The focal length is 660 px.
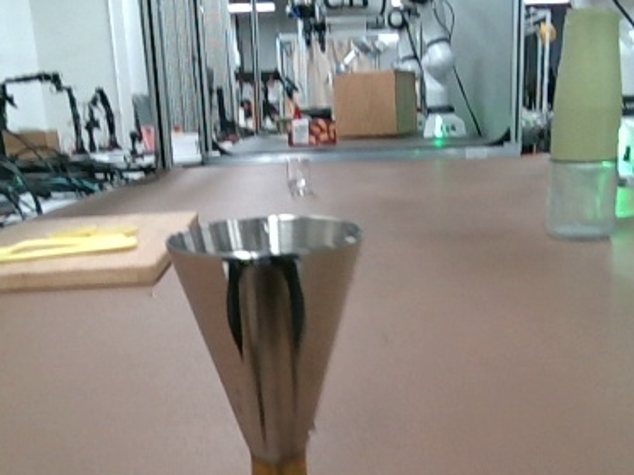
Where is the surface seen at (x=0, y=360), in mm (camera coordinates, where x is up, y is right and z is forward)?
(-78, -201, 410)

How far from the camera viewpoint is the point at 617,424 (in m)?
0.29

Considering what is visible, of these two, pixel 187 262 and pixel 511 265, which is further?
pixel 511 265

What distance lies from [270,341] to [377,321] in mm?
320

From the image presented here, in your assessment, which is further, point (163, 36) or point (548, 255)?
point (163, 36)

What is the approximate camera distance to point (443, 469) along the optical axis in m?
0.26

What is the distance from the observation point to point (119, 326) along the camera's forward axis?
1.536 ft

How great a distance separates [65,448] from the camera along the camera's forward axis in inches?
11.51

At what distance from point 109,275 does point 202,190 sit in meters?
0.75

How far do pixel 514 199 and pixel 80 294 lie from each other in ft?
2.29

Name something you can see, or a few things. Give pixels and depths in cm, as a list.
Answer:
- jigger [280, 436]: 15.9 cm

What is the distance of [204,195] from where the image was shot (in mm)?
1224

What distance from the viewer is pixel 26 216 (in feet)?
3.57

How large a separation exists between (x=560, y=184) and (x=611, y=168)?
52 mm

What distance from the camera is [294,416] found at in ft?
0.51

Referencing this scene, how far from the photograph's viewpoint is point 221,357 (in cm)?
15.1

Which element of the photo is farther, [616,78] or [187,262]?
[616,78]

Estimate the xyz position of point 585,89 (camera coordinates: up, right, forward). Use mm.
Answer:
(148, 270, 671)
